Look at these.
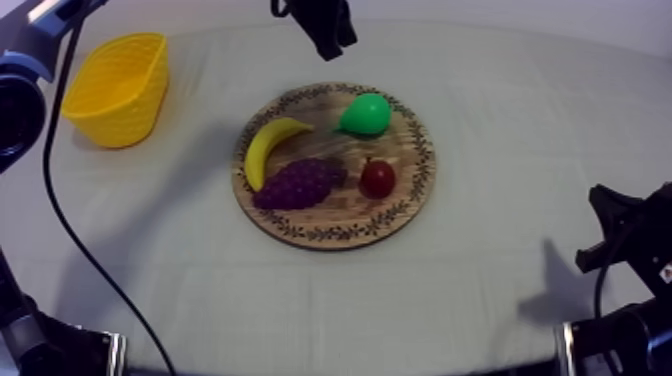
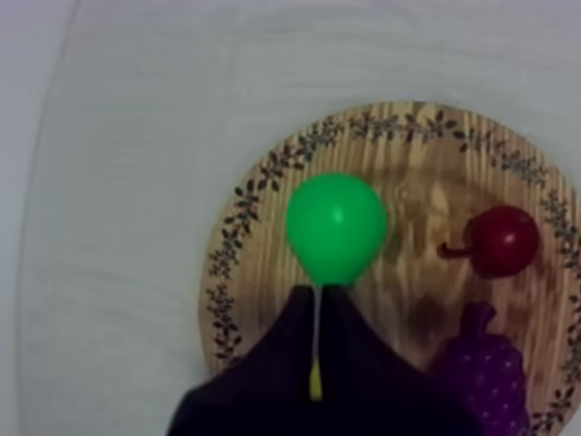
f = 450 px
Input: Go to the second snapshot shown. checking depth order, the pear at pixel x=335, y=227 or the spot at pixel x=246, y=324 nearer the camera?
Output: pear at pixel x=335, y=227
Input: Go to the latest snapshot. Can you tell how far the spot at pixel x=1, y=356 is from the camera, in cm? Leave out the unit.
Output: 42
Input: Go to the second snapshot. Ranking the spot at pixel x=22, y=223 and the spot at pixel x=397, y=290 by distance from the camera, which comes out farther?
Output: spot at pixel x=22, y=223
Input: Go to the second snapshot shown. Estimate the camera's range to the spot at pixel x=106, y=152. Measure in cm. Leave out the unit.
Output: 40
